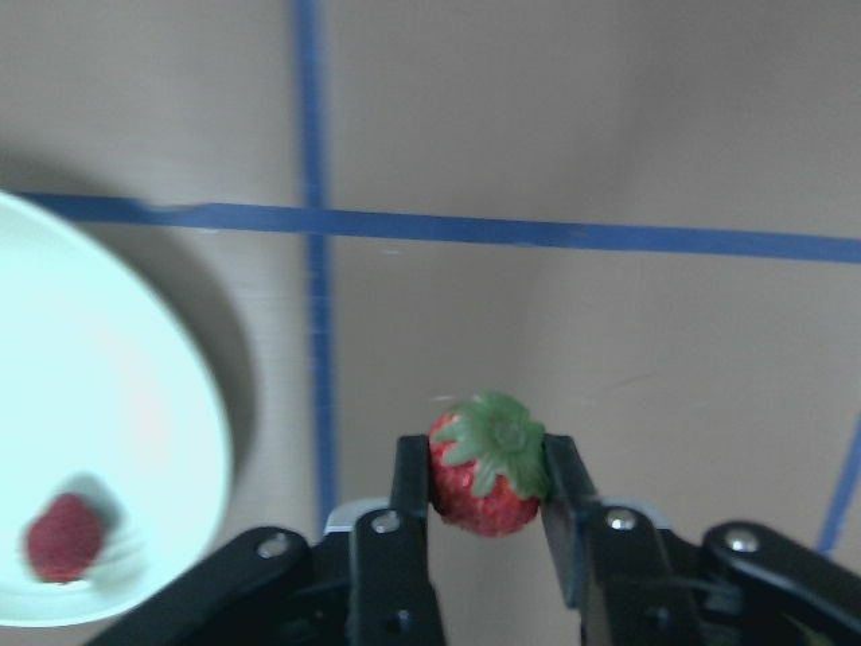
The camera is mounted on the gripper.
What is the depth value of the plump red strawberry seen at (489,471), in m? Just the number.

0.137

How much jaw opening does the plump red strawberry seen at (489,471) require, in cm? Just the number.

2.6

